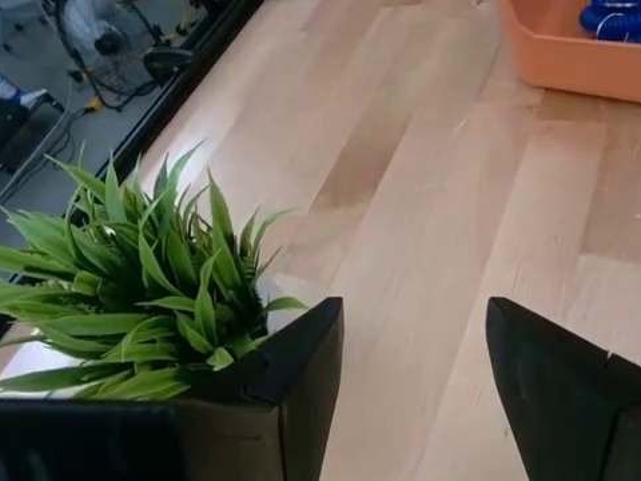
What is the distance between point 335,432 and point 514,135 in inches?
8.74

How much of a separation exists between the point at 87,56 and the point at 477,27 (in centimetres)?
234.4

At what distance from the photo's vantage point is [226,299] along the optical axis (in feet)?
0.616

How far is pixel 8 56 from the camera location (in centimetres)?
326.7

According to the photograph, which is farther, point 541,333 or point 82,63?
point 82,63

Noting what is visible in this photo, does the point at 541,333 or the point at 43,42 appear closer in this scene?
the point at 541,333

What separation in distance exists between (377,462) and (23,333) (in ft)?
1.086

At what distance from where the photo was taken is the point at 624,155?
242mm

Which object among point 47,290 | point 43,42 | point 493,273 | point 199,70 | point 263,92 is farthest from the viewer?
point 43,42

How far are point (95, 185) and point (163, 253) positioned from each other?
0.119ft

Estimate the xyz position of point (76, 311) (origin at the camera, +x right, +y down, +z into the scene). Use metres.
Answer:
(-0.086, 0.025, 0.162)

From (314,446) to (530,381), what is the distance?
42 millimetres

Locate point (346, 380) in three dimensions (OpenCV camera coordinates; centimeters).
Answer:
(1.5, 7.9, 24.3)

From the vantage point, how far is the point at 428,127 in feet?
1.062

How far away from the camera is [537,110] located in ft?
0.948

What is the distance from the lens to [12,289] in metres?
0.162

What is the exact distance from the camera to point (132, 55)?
7.207 feet

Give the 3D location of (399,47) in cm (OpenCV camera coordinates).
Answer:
(7.4, -17.8, 39.4)

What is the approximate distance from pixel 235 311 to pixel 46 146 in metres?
2.794

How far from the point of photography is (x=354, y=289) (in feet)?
0.896

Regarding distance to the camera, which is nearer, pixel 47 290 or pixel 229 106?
pixel 47 290

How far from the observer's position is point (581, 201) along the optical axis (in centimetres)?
23.9

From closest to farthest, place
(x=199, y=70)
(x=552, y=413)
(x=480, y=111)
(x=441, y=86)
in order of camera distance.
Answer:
(x=552, y=413), (x=480, y=111), (x=441, y=86), (x=199, y=70)
